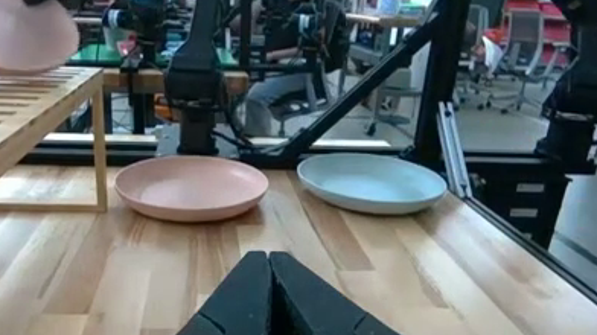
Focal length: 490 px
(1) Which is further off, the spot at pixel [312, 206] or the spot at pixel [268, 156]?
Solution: The spot at pixel [268, 156] is the farther one.
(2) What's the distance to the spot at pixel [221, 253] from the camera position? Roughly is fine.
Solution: The spot at pixel [221, 253] sits about 51 cm away.
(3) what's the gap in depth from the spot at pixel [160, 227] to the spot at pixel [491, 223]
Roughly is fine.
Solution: 10 cm farther.
